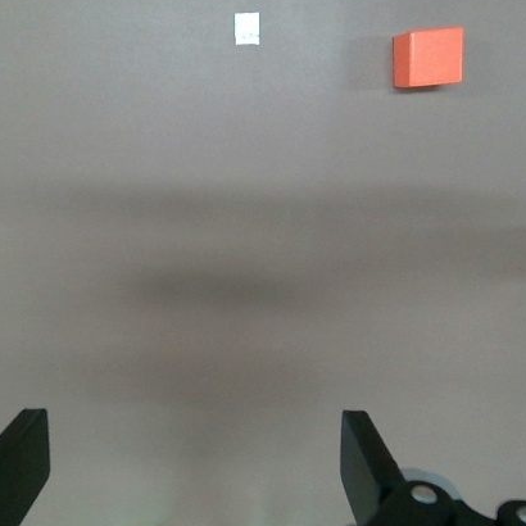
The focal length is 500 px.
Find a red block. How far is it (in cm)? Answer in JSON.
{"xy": [426, 54], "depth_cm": 45.6}
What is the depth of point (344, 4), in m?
0.484
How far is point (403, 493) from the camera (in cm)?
10.7
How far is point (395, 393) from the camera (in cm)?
60.3
